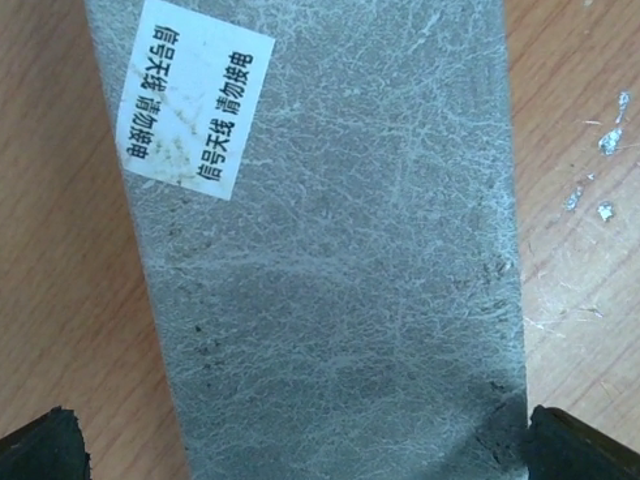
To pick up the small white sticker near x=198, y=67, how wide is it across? The small white sticker near x=198, y=67 has a width of 2.0 centimeters.
